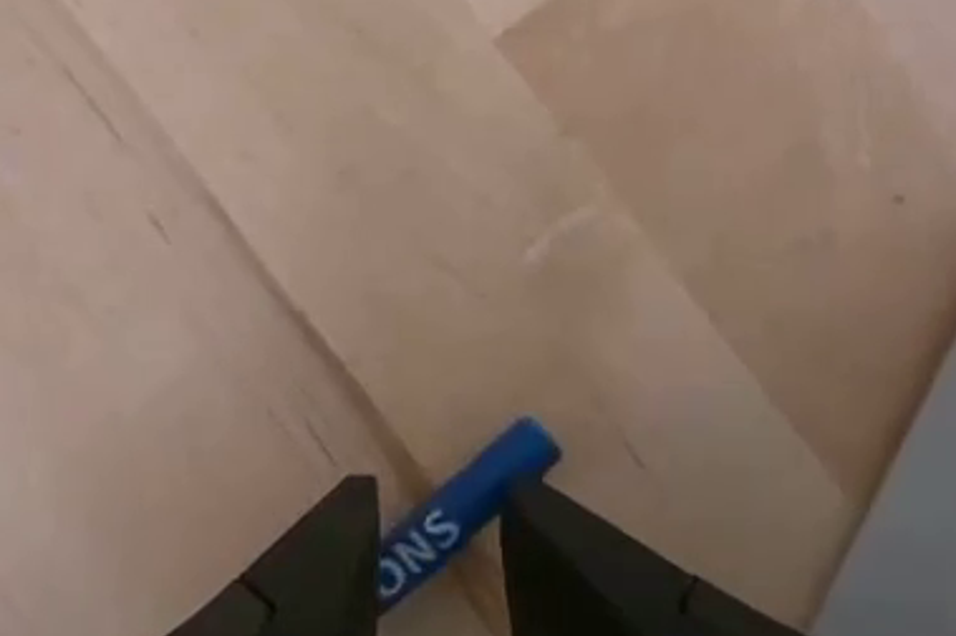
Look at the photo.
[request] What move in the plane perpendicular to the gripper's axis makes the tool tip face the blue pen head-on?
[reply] 0.003 m left / 0.003 m down
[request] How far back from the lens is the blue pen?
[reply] About 0.109 m
